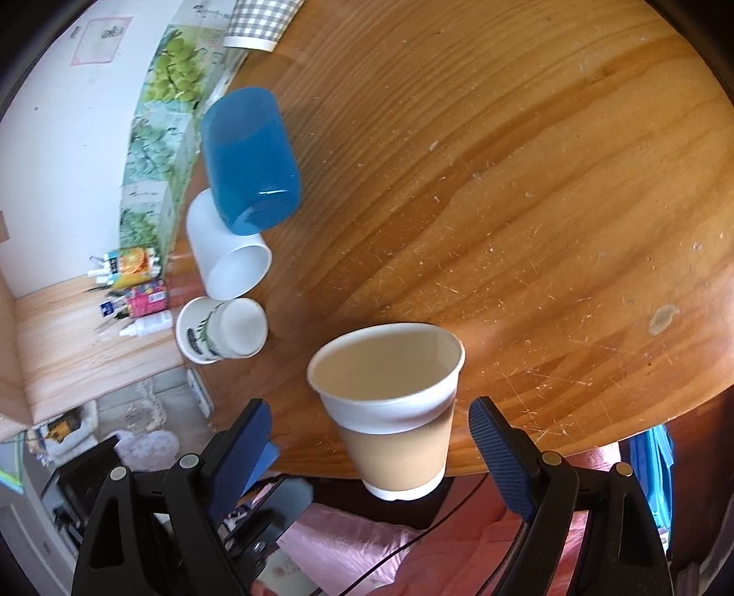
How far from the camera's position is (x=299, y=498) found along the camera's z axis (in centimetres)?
10.9

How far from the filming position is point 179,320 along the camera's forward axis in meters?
0.239

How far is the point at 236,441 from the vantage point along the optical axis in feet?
0.262

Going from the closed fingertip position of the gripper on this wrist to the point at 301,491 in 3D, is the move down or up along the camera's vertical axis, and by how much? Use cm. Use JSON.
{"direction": "down", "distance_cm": 4.1}

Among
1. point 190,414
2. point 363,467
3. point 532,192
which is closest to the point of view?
point 532,192

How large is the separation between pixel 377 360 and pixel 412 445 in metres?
0.042

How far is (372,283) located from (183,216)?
1.238 ft

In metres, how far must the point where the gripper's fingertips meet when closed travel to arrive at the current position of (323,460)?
0.174

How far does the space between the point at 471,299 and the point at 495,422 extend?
6.5cm

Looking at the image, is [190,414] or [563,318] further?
[190,414]

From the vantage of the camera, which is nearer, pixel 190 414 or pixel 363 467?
pixel 363 467

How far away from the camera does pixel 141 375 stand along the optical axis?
0.459 m

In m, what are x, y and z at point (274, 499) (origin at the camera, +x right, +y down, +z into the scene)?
(-0.043, 0.079, 0.103)

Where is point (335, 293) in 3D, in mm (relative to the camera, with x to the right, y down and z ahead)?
(-24, -20, 188)

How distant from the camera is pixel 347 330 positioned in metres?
0.191

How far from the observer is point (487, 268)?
4.93 inches

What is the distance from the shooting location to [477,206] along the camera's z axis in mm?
119

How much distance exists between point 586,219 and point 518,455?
100 millimetres

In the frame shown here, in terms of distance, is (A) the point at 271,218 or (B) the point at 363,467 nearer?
(B) the point at 363,467

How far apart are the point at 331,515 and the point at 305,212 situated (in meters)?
1.245

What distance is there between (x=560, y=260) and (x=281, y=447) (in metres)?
0.341

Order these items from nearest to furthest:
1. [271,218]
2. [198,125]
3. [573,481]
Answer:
[573,481]
[271,218]
[198,125]

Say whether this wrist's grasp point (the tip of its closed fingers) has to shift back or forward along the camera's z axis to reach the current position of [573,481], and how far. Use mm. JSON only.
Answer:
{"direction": "back", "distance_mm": 74}

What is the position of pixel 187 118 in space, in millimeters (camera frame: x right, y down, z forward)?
(-290, -323, 286)

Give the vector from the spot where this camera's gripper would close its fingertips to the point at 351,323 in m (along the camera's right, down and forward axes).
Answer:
(-0.014, -0.036, 0.058)

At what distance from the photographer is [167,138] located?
0.296m

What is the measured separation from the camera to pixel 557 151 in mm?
87
